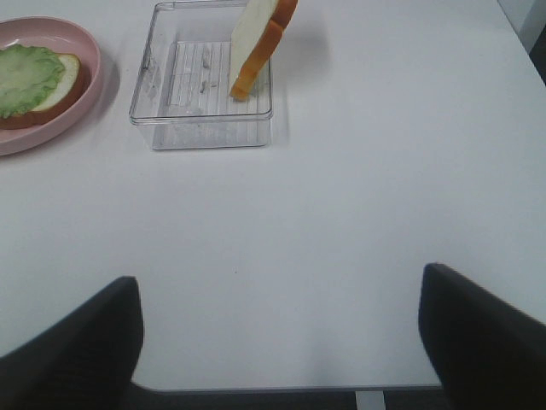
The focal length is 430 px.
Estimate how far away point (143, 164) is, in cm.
42.3
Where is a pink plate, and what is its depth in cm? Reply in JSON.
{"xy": [57, 34], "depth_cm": 51.6}
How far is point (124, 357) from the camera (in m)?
0.106
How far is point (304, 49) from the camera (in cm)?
51.7
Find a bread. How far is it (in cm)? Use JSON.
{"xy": [69, 90], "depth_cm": 45.1}
